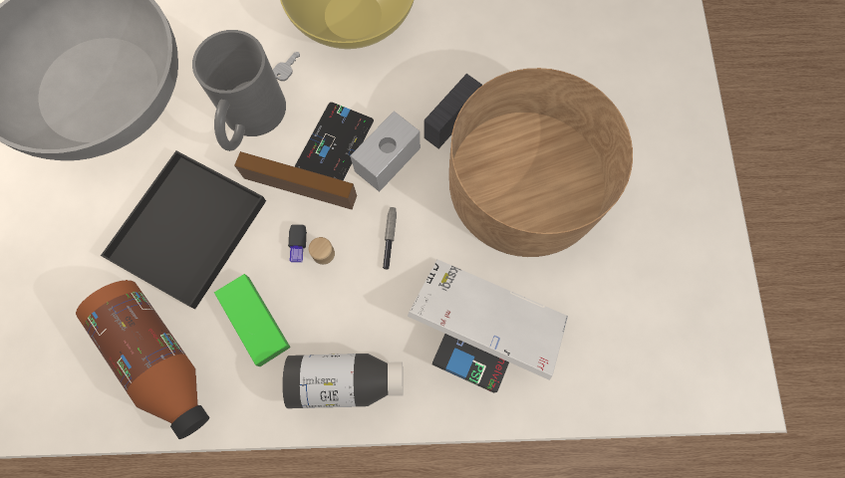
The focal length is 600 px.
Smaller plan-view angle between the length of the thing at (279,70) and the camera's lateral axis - 56 degrees
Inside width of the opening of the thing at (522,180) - 16.3 centimetres
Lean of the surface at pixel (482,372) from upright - 90 degrees
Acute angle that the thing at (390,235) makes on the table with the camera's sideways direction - 85 degrees
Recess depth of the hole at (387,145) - 1.3 centimetres
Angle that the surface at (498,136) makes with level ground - 0 degrees
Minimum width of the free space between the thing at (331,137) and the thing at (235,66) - 3.7 centimetres
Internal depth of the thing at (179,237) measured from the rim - 1.2 centimetres
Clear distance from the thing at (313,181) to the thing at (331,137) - 0.4 centimetres
